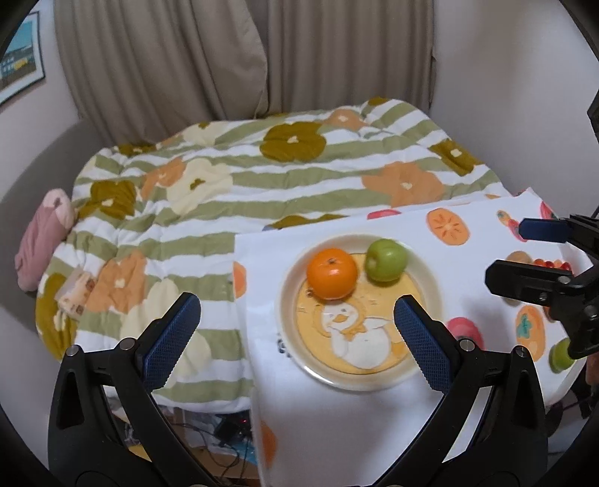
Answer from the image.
Question: So how far away from us is the spot at pixel (x=246, y=110) in this picture? Use inches. Roughly is fine. Leave out the unit.
Answer: 41

Question: So how far away from us is the spot at pixel (x=432, y=105) in this picture? Use inches. Roughly is fine. Leave out the unit.
Answer: 45

Question: Determine whether the spot at pixel (x=134, y=312) is positioned at a distance of less than 30 inches from the camera. Yes or no?
Answer: yes

Question: What's the camera depth reading for the spot at pixel (x=203, y=216)? Use inches. Roughly is fine. Leave out the unit.
Answer: 26

Question: Would you say the spot at pixel (x=466, y=73) lies more than 10 inches from where the camera is? Yes or no?
Answer: yes

Question: I want the depth gap: how far behind the spot at pixel (x=337, y=35) is the spot at pixel (x=311, y=96)? Use inches. Roughly is fine. Leave out the unit.
Answer: 10

Question: Find the distance between the spot at pixel (x=466, y=73) and the spot at pixel (x=432, y=105). Use inches. Roughly is fine. Leave out the unit.
Answer: 15

